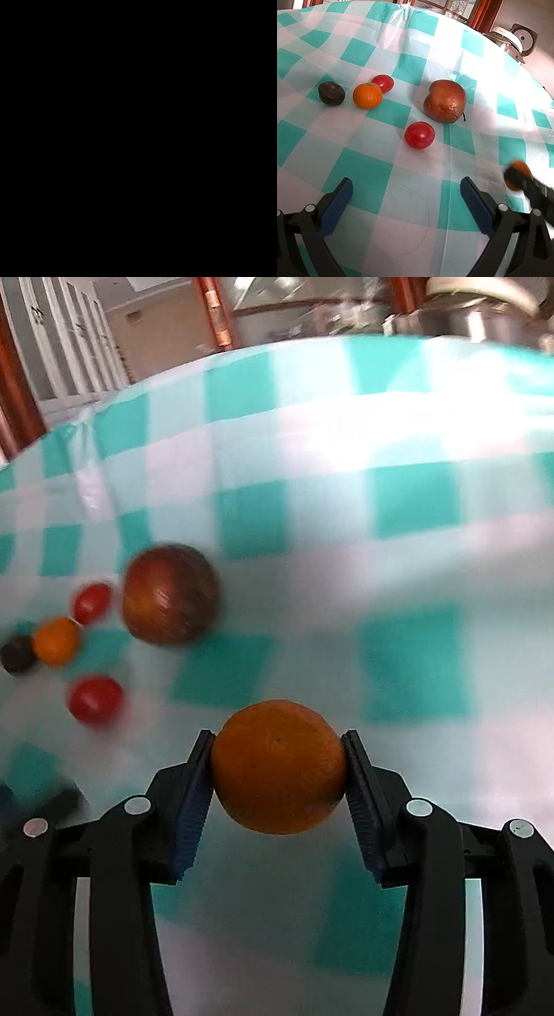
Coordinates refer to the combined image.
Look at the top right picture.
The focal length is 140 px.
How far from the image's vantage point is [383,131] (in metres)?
0.17

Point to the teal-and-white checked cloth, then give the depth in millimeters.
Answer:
(362, 168), 127 millimeters

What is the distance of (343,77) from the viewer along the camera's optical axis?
205 millimetres

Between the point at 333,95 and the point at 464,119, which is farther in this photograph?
the point at 464,119

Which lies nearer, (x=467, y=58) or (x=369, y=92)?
(x=369, y=92)

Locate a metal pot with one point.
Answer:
(500,36)

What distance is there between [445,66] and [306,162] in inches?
10.42

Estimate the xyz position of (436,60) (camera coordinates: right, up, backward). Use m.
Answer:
(0.042, 0.148, -0.230)

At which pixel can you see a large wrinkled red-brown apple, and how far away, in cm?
(444, 101), 18.5 cm

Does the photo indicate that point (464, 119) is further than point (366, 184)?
Yes

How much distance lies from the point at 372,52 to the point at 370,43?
0.067 feet

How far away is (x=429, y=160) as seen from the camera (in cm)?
16.0

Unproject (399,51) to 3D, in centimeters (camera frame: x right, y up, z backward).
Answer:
(-2.9, 17.1, -23.0)

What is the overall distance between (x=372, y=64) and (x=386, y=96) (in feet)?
0.27

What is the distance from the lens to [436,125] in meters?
0.21

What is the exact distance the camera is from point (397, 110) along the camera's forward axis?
0.669 ft

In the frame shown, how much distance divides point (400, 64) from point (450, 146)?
17.7 cm

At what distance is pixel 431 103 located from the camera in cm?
18.9

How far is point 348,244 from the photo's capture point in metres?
0.08

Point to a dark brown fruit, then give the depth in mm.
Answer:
(332,92), 155 mm

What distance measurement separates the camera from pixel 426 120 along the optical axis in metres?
0.21

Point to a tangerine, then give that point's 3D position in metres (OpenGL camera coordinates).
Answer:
(367, 95), at (-0.061, 0.056, -0.166)

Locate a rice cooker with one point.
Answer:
(524,41)
